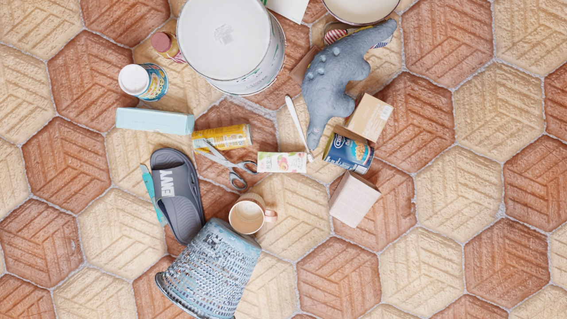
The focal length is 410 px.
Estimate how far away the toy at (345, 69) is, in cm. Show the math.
Opposite edges: (378, 24), (312, 150)
Real size ≈ 33.0 cm
Size in the image = √((378 − 312)² + (150 − 24)²) = 142 px
Depth = focal length × real size ÷ size in the image = 410 × 33.0 ÷ 142 = 95.3 cm
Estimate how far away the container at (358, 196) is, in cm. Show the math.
Opposite edges: (365, 179), (339, 220)
Real size ≈ 12.1 cm
Size in the image = √((365 − 339)² + (220 − 179)²) = 49 px
Depth = focal length × real size ÷ size in the image = 410 × 12.1 ÷ 49 = 101.2 cm
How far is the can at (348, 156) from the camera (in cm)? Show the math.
Opposite edges: (326, 145), (371, 162)
Real size ≈ 11.8 cm
Size in the image = √((371 − 326)² + (162 − 145)²) = 48 px
Depth = focal length × real size ÷ size in the image = 410 × 11.8 ÷ 48 = 100.8 cm
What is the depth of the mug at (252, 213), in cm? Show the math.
Opposite edges: (245, 193), (273, 222)
Real size ≈ 10.1 cm
Size in the image = √((273 − 245)² + (222 − 193)²) = 40 px
Depth = focal length × real size ÷ size in the image = 410 × 10.1 ÷ 40 = 103.5 cm
